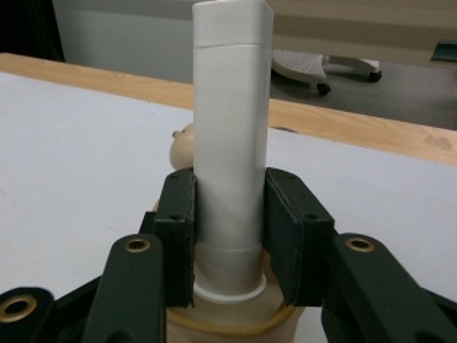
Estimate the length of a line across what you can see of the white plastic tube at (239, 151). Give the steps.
Physical span: about 1.9 cm
Opposite edges: (194, 151), (265, 151)
Span in pixels = 265 - 194 = 71 px
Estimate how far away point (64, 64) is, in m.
0.51
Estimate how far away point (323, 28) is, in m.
1.15
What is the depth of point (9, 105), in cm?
37.0
